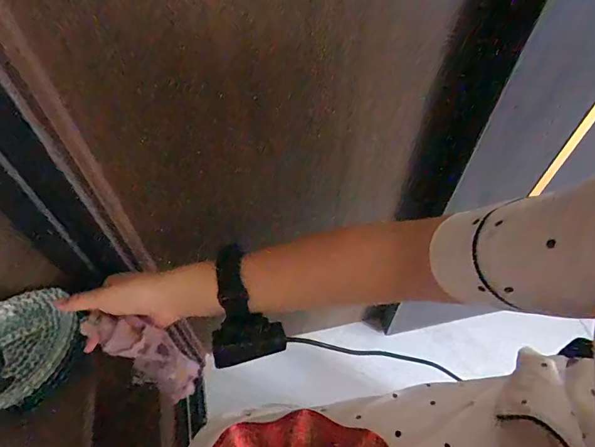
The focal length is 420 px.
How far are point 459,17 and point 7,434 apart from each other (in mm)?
547

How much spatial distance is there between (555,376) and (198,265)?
0.351 meters

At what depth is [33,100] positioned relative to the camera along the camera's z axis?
30.5cm

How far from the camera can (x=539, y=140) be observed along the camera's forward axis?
1.504ft

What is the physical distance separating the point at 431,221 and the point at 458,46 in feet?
0.455

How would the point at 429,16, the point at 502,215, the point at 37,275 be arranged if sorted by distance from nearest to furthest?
the point at 429,16, the point at 502,215, the point at 37,275

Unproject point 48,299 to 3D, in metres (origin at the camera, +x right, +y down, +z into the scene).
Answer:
(-0.266, 0.081, 0.448)

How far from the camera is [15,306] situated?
43.9cm

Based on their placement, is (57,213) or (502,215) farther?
(57,213)

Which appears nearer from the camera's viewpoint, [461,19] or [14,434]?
[461,19]

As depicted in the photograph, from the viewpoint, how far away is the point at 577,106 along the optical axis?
1.383 feet

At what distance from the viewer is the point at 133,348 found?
1.286 ft

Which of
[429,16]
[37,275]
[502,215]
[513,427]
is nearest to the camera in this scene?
[429,16]

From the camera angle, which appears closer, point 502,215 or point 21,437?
point 502,215

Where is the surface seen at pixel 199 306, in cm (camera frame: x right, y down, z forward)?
(-9.7, 8.2, 41.5)

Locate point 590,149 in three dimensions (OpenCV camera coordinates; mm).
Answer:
(336, -85, 480)

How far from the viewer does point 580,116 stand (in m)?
0.435

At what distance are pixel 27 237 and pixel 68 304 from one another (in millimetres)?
75

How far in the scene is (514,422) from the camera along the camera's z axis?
36.0cm

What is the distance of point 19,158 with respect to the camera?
1.054 ft

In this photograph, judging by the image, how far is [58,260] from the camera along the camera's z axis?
41.6 cm

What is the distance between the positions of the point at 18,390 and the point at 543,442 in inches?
18.67

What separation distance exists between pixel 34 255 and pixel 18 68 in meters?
0.191
